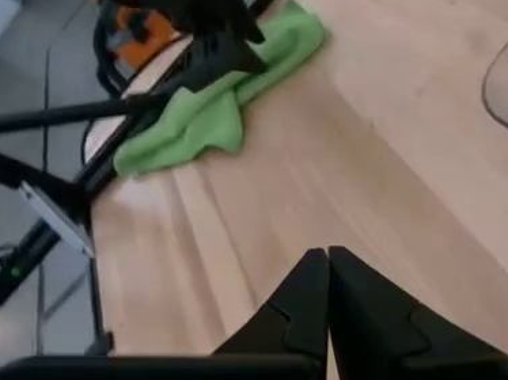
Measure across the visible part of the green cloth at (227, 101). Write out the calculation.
Actual span ≈ 29.6 cm
Endpoints: (158, 169), (316, 15)
Span in the image = √((316 - 158)² + (169 - 15)²) = 221 px
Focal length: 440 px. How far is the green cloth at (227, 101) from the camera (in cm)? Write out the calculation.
Distance = focal length × actual span / span in the image = 440 × 29.6 / 221 = 58.9 cm
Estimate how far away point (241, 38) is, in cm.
41.4
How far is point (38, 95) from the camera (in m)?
3.856
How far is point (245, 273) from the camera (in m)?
0.446
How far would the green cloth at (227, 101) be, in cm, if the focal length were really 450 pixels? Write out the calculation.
Distance = focal length × actual span / span in the image = 450 × 29.6 / 221 = 60.3 cm
